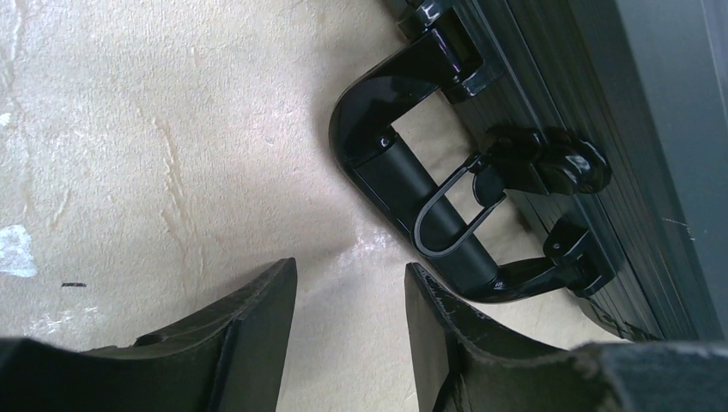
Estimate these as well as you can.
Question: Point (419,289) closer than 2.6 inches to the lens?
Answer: no

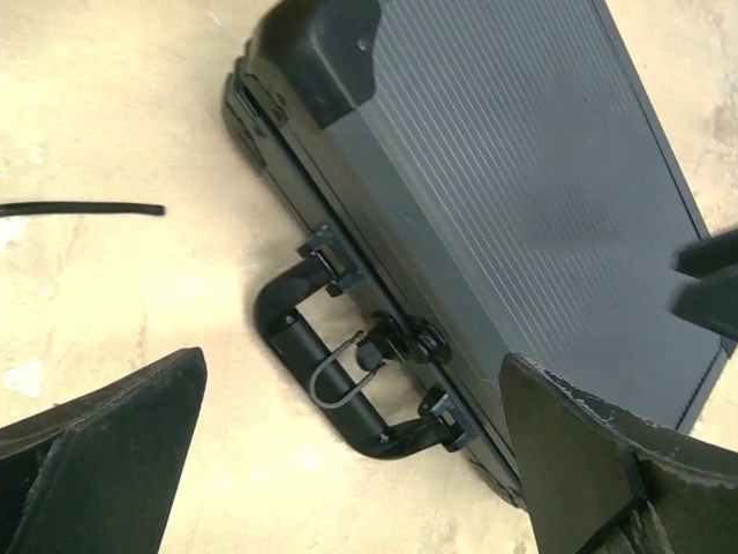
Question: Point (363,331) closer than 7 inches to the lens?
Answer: no

